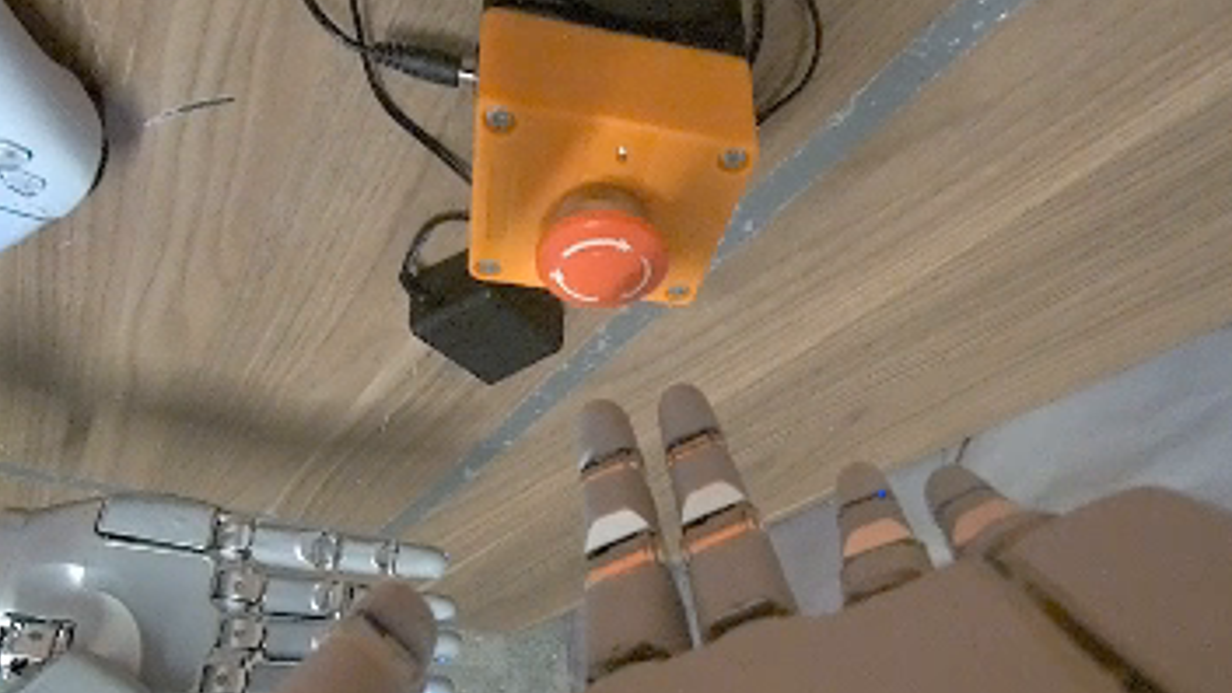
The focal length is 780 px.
**Is the width of the red button above 6 centimetres?**
No

